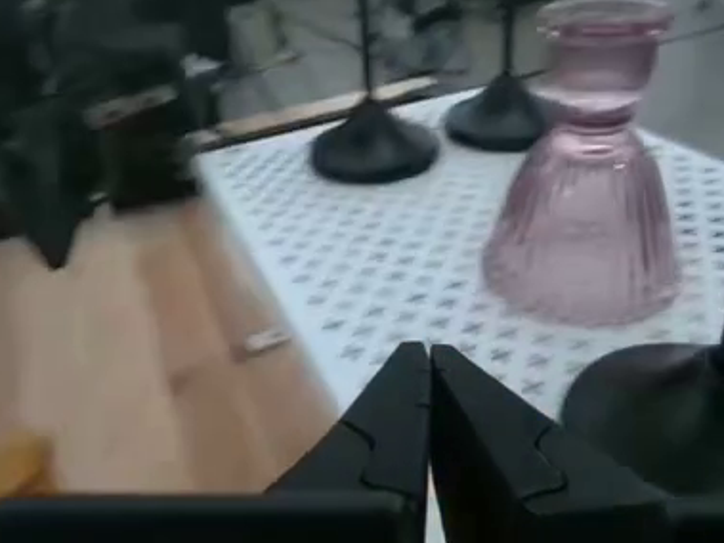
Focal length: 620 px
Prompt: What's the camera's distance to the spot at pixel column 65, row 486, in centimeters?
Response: 33.7 centimeters

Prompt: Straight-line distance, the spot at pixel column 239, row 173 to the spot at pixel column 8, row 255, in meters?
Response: 0.351 meters

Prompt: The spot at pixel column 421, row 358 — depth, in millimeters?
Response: 97 millimeters

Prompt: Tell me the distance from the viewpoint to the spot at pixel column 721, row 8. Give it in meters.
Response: 4.192 meters

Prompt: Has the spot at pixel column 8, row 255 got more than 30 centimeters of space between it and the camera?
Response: yes

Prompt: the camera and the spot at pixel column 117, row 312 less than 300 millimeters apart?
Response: no

